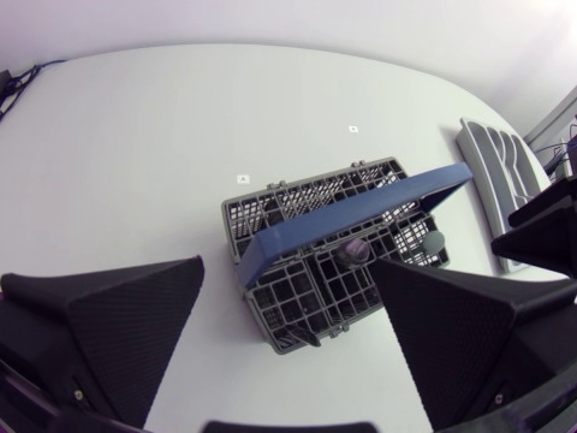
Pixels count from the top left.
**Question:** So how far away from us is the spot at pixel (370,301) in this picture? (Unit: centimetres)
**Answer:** Approximately 24.5 cm.

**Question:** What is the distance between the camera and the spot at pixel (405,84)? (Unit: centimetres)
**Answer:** Approximately 59.4 cm.

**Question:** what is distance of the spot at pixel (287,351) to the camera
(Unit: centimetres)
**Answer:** Approximately 20.8 cm.

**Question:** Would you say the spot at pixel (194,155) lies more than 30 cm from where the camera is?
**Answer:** Yes.

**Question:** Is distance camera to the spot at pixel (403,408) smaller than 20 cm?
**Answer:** No.

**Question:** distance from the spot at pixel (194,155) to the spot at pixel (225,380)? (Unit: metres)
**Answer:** Approximately 0.325 m.

